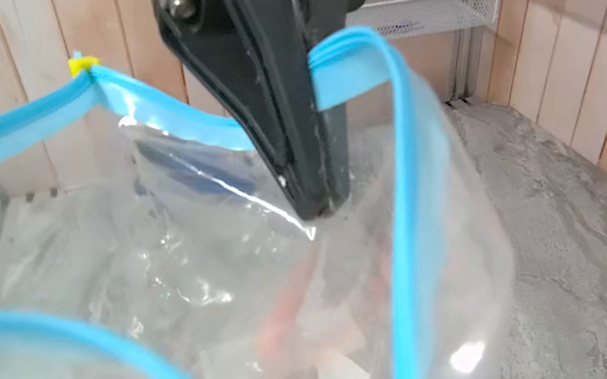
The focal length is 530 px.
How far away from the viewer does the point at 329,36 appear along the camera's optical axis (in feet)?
0.402

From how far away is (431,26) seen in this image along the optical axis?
0.718 meters

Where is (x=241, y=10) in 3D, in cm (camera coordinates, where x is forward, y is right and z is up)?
(12.0, -1.3, 3.7)

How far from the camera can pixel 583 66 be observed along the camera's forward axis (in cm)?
65.3

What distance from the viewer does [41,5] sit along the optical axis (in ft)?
2.236

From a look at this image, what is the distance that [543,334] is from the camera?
449mm

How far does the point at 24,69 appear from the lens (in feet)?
2.336

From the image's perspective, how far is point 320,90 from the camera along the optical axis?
123 mm

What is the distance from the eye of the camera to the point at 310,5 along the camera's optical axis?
0.395 feet

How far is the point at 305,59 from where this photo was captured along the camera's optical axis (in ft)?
0.397
